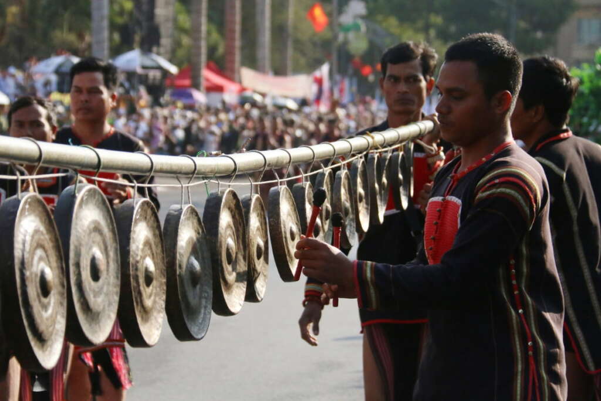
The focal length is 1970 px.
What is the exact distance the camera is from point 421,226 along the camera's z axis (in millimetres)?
9740

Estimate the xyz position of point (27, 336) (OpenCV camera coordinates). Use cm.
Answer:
(-60, 30, 433)

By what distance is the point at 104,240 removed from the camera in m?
4.91

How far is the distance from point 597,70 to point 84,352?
46.6 feet

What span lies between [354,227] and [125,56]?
172 feet

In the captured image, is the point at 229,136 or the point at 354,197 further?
the point at 229,136

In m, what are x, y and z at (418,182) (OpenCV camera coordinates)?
(0.61, -0.09, 10.24)

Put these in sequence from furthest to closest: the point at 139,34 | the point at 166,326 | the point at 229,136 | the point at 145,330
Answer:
the point at 139,34 → the point at 229,136 → the point at 166,326 → the point at 145,330

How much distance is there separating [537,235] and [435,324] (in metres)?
0.42

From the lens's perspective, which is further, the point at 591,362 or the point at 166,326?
the point at 166,326

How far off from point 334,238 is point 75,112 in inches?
156

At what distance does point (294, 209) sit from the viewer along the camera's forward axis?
7079 millimetres

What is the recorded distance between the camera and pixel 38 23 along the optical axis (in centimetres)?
7334

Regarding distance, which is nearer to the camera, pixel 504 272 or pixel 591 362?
pixel 504 272

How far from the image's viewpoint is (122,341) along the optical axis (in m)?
9.36

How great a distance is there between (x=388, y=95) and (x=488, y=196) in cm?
470

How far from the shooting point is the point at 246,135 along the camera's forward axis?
55.6 m

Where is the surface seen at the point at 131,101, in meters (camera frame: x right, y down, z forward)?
(-4.97, -2.91, 57.79)

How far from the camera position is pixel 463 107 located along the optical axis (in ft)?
18.2

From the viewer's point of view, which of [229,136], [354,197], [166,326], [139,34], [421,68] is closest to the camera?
[354,197]

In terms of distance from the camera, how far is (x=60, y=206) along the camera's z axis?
15.3 ft

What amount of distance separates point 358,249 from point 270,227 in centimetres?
314

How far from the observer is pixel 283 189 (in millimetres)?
6855
